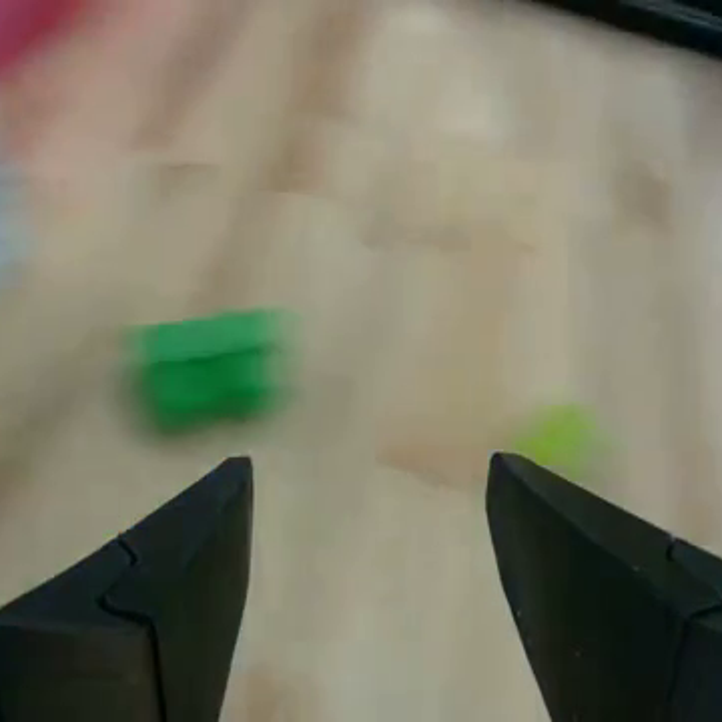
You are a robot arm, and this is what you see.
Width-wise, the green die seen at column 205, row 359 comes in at 5.8 centimeters.
